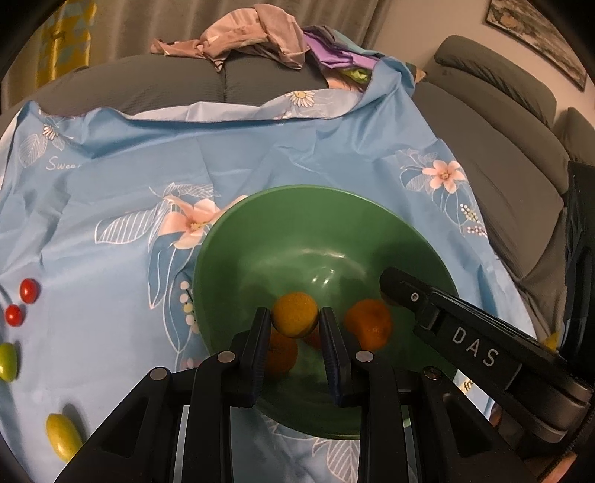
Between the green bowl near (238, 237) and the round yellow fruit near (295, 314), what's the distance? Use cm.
9.4
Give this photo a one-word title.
Fruit
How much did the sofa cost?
The photo doesn't show what the sofa cost, so I can't tell.
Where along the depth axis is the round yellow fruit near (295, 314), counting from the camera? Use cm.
11.2
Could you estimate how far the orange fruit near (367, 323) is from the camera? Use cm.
17.2
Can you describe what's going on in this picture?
A black gripper is holding a small round yellow-orange item over a green bowl with round orange fruit in it. The bowl stands on a blue cloth with a flower pattern, and a few small red and yellow-green items lie on the left. Behind it are dark grey sofas, one with a pile of clothes or fabric on top.
